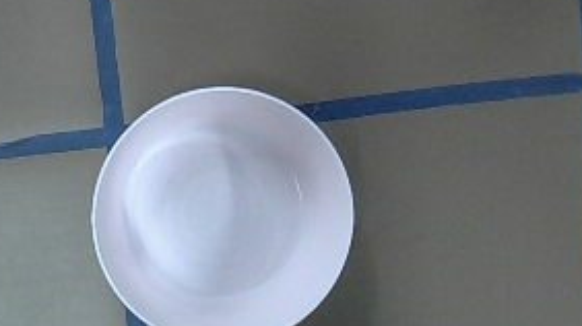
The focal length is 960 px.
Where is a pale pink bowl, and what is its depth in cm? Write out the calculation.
Location: (219, 219)
Edges: (91, 217), (353, 217)
Apparent span = 353 − 91 = 262 px
True span ≈ 12.1 cm
Depth = focal length × true span ÷ apparent span = 960 × 12.1 ÷ 262 = 44.3 cm
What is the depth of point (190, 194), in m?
0.477
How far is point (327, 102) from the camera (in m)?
0.476
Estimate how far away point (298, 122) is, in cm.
44.0
